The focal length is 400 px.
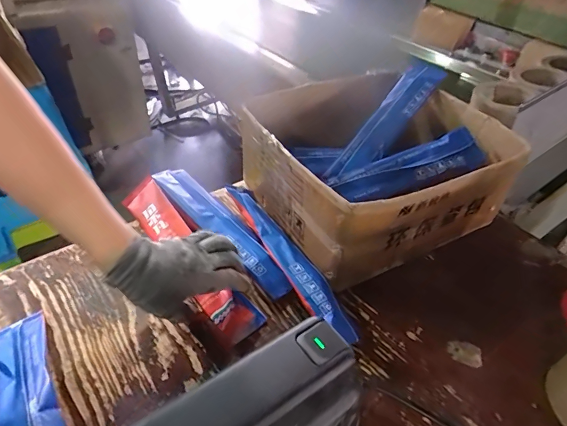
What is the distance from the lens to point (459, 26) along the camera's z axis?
3.649 ft

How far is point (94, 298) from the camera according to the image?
0.47 meters

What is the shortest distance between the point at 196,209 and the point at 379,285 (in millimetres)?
270

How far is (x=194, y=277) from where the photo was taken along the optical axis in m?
0.40

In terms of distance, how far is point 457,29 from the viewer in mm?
1120

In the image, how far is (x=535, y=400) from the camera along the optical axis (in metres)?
0.41

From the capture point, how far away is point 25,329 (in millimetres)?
420

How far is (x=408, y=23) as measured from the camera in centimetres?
120.9

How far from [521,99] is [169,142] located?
1.67 metres

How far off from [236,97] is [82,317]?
1179 mm

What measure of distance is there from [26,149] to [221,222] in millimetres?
255

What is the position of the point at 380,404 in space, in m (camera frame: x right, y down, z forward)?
(0.098, 0.192, 0.397)

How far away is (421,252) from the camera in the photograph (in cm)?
54.0

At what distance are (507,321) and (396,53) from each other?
108.4 centimetres

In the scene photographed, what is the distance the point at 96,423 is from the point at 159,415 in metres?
0.16

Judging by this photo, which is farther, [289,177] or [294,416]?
[289,177]

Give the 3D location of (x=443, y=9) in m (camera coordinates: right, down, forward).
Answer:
(0.444, -0.562, 1.096)

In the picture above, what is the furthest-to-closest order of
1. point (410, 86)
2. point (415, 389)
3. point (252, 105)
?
point (252, 105) → point (410, 86) → point (415, 389)

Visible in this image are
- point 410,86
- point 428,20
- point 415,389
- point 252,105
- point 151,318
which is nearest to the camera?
point 415,389

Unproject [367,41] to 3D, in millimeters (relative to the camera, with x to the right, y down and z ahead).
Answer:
(324, -662, 1527)

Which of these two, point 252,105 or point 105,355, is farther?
point 252,105

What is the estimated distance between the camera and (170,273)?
399 mm

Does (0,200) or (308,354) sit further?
(0,200)
